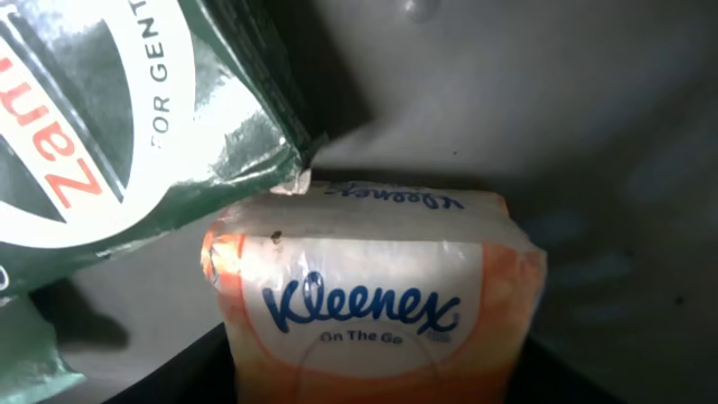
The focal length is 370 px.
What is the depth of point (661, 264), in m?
0.082
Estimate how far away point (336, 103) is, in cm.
6.9
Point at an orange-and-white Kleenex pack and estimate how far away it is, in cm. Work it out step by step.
Position in the image: (377, 278)
Edge pixels: (219, 292), (540, 292)
Span in pixels = 540 - 219 = 321 px
Real span ≈ 5.2 cm
Depth = focal length × real span / span in pixels = 370 × 5.2 / 321 = 6.0 cm
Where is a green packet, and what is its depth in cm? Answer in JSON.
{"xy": [158, 124], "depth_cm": 4.8}
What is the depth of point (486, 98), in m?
0.068
